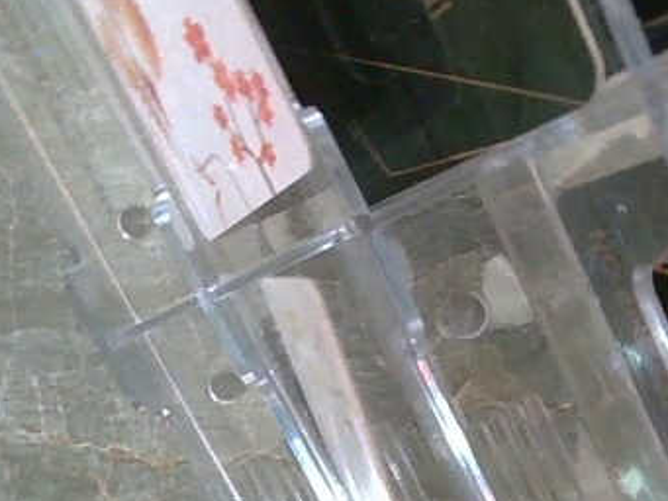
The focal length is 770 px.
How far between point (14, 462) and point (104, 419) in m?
0.021

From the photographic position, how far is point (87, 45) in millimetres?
155

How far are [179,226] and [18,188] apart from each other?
32 millimetres

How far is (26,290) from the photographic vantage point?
0.161 metres

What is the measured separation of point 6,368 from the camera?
16.3 centimetres

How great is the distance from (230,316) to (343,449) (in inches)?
1.37

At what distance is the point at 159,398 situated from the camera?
0.160 meters

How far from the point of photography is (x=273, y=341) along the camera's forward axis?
0.507 feet

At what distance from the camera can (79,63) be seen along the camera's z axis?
6.14 inches

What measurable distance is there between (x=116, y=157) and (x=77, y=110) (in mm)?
11

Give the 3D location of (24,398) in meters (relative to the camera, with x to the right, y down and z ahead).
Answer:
(-0.062, 0.030, 0.163)

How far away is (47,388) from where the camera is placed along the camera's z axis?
0.162 m

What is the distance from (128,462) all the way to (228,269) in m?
0.047

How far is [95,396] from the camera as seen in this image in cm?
16.2

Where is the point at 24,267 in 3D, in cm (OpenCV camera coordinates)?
(-6.0, 0.4, 16.1)

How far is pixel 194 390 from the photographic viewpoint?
160 mm

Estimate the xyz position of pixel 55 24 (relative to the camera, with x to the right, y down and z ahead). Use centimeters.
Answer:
(-5.1, -4.2, 15.6)
